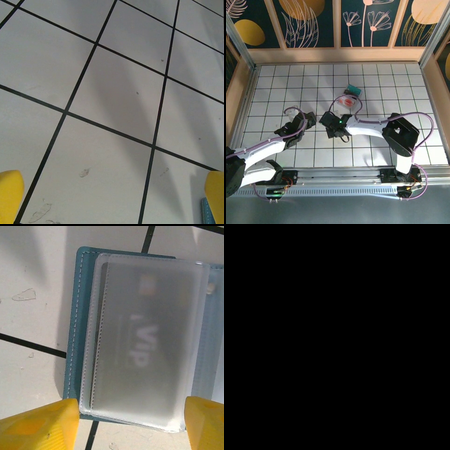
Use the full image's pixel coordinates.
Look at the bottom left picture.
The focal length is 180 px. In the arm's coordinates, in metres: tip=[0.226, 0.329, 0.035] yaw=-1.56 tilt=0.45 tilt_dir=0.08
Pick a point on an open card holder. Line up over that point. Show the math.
Open card holder: pixel (78, 319)
Where the gripper would land: (131, 395)
Gap right in the picture ≈ -0.032 m
Gap up in the picture ≈ 0.047 m
Picture right, in the arm's axes = (cos(yaw), sin(yaw)) = (cos(-1.56), sin(-1.56)) = (0.011, -1.000)
Picture up, in the arm's axes = (-sin(yaw), cos(yaw)) = (1.000, 0.011)
Move = gap right × picture right + gap up × picture up = -0.032 × (0.011, -1.000) + 0.047 × (1.000, 0.011) = (0.047, 0.033) m
New position = tip + move = (0.226, 0.329) + (0.047, 0.033) = (0.273, 0.362) m
Length of the move = √(0.047² + 0.033²) = 0.057 m
Lined up to begin with (within 0.02 m)? 0.057 ≥ 0.02, so no
